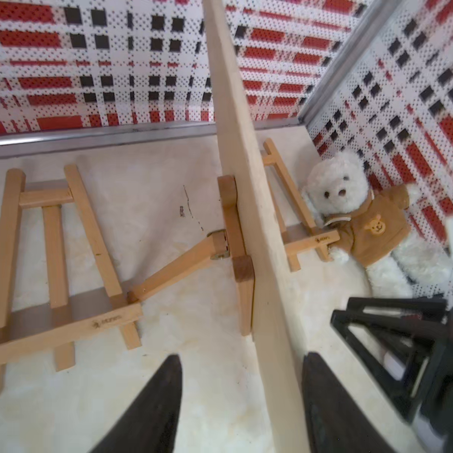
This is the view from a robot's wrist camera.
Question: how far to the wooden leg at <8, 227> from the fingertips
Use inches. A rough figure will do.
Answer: 16 in

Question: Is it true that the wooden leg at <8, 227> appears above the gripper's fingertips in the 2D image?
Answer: yes

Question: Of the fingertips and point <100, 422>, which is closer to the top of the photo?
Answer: the fingertips

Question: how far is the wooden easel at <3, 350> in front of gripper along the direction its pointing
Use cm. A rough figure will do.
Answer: 13 cm

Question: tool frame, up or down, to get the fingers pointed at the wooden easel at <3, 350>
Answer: down

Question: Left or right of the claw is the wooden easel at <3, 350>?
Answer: left

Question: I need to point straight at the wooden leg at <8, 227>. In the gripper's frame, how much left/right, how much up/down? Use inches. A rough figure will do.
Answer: 12 in to the left / 3 in down

